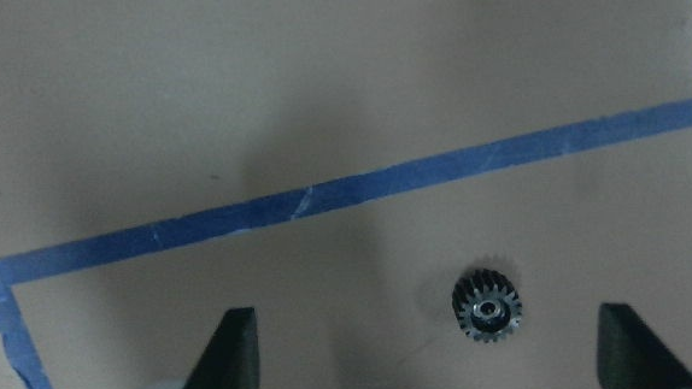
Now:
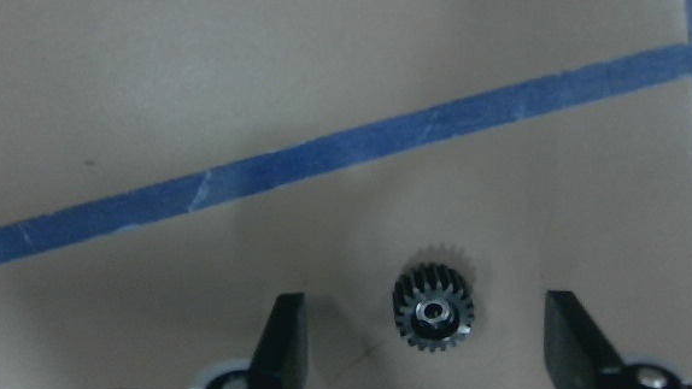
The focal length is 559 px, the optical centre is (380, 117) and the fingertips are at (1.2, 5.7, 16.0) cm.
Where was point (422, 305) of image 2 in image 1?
[478, 303]
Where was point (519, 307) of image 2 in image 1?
[556, 308]
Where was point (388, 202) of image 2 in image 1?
[454, 218]
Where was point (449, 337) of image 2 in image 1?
[501, 331]
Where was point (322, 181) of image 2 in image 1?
[401, 198]
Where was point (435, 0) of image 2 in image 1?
[501, 55]
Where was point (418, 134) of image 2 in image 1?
[482, 163]
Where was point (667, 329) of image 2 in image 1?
[678, 332]
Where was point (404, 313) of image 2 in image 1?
[465, 310]
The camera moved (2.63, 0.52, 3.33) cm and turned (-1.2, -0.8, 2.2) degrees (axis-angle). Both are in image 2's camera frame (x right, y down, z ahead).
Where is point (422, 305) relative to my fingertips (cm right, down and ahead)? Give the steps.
In image 1: (478, 303)
Lens distortion: small
Without the rotation = (478, 303) rotated by (1.2, 0.8, -2.2) degrees = (492, 287)
Shift in x = 492 - 422 = 70 px
Pixels from centre = 492 - 380 = 112 px
Depth = (focal length × move right - pixels from centre × move ahead) / shift = (559 × 2.63 - 112 × 3.33) / 70 = (1470.17 - 372.96) / 70 = 1097.21 / 70 = 15.7 cm
Right of the camera = (x - centre x) × depth / focal length = (422 - 380) × 15.7 / 559 = 1.2 cm
Down from the camera = (y - centre y) × depth / focal length = (305 - 117) × 15.7 / 559 = 5.3 cm
From the fingertips = (right, down, depth) - fingertips = (1.2, 5.3, 15.7) - (1.2, 5.7, 16.0) = (0.0, -0.4, -0.3) cm
Between the fingers? yes
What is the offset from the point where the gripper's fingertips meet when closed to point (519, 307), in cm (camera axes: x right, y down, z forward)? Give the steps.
In image 1: (556, 308)
Lens distortion: small
Without the rotation = (556, 308) rotated by (1.2, 0.8, -2.2) degrees = (570, 289)
Shift in x = 570 - 519 = 51 px
Pixels from centre = 570 - 380 = 190 px
Depth = (focal length × move right - pixels from centre × move ahead) / shift = (559 × 2.63 - 190 × 3.33) / 51 = (1470.17 - 632.7) / 51 = 837.47 / 51 = 16.4 cm
Right of the camera = (x - centre x) × depth / focal length = (519 - 380) × 16.4 / 559 = 4.1 cm
Down from the camera = (y - centre y) × depth / focal length = (307 - 117) × 16.4 / 559 = 5.6 cm
From the fingertips = (right, down, depth) - fingertips = (4.1, 5.6, 16.4) - (1.2, 5.7, 16.0) = (2.9, -0.1, 0.4) cm
Between the fingers? maybe
